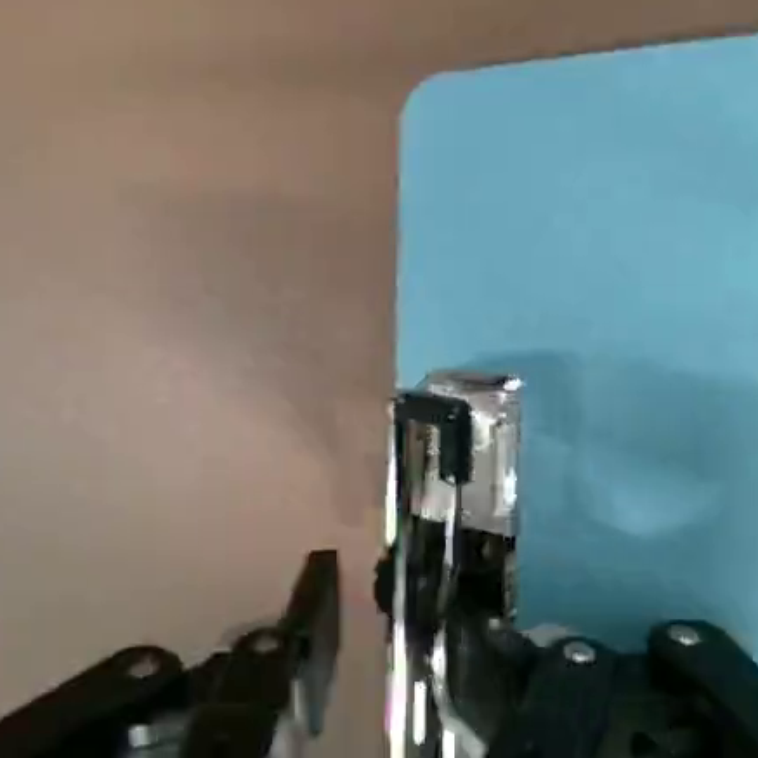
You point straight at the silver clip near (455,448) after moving 1 centimetre to the right and 4 centimetres up.
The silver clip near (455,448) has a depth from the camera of 12 centimetres.
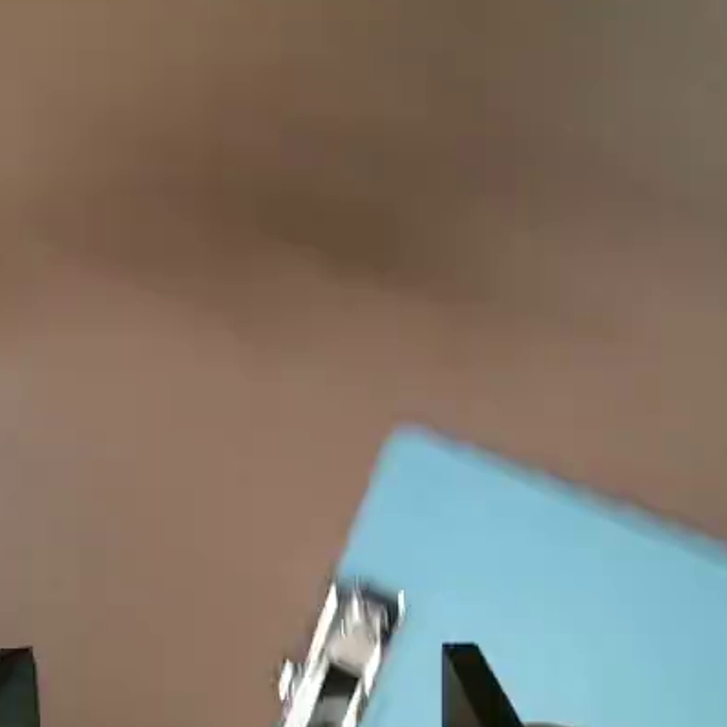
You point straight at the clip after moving 2 centimetres to the right and 7 centimetres down.
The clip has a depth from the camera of 28 centimetres.
